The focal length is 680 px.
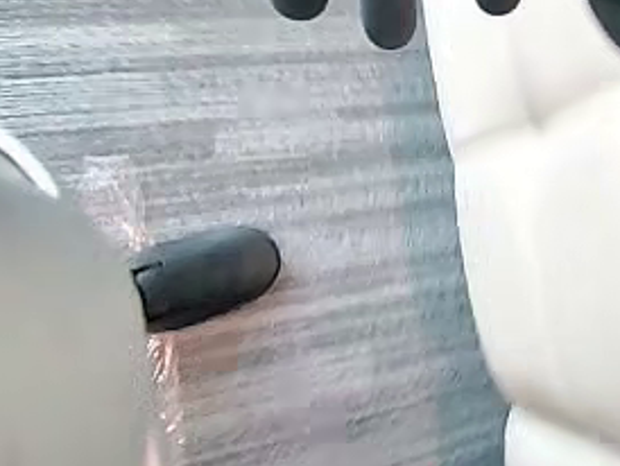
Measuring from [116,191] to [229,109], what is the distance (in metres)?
0.11

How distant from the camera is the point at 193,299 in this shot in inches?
22.16

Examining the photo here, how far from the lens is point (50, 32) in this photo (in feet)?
1.99

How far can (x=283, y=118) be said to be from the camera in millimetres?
626

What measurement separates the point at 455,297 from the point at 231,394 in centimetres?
20.9

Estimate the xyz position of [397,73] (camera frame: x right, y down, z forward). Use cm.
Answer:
(8.0, -15.5, 64.8)

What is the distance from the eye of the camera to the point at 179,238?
598mm

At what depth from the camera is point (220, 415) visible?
1.950 feet

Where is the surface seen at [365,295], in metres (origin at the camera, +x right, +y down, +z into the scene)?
(0.049, 0.054, 0.623)

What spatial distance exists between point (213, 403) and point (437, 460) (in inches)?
7.88

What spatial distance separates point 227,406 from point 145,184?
19.1 centimetres

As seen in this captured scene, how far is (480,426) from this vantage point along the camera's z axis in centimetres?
63.0

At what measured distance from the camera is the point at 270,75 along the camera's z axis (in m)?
0.63

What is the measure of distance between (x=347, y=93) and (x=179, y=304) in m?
0.23

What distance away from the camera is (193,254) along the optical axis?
56.7cm

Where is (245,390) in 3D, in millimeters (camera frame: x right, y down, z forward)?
(-49, 125, 599)

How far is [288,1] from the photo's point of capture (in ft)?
0.57
